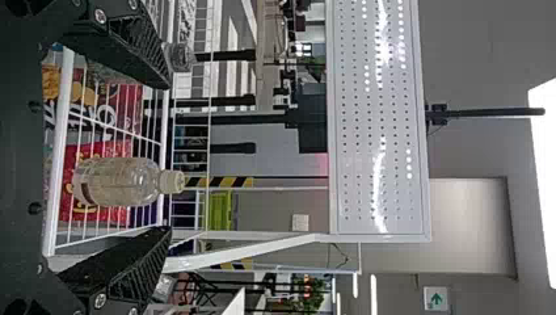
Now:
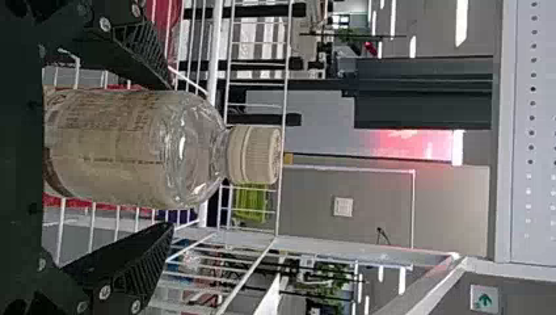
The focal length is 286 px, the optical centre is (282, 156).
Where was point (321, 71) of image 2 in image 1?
[287, 97]
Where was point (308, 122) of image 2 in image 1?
[262, 150]
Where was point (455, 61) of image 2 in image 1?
hidden
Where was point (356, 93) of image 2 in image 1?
[296, 125]
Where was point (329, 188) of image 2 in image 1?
[287, 205]
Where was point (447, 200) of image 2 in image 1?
hidden
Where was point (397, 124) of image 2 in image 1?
hidden
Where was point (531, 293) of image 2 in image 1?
[469, 287]
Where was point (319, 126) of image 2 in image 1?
[276, 152]
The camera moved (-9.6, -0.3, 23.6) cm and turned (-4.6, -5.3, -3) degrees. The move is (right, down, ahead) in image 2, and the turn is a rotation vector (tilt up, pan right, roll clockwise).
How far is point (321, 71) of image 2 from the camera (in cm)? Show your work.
Match in image 1: (287, 97)
Lens distortion: small
Corrected for the turn = (287, 97) rotated by (4.6, 5.3, 3) degrees = (318, 73)
Parallax in x = 318 - 321 = -3 px, too small to triangulate
Depth by eye ≈ 848.6 cm
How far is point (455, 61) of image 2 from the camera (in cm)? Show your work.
Match in image 1: hidden, so can't triangulate
Depth by eye ≈ 121.0 cm
